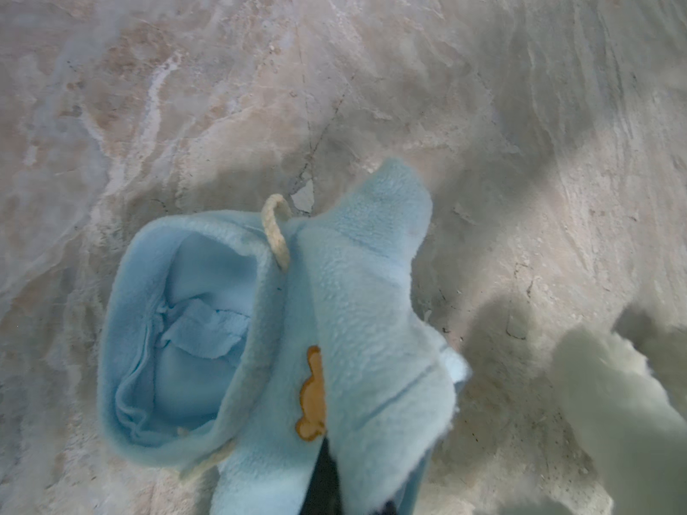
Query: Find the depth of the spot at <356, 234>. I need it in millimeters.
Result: 97 millimeters
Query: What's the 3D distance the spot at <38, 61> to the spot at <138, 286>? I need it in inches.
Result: 5.7 inches
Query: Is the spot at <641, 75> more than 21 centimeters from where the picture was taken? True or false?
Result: true
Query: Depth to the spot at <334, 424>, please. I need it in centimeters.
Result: 6.8 centimeters
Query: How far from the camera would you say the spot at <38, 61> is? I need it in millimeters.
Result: 160 millimeters
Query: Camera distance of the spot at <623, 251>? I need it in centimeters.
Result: 26.5 centimeters
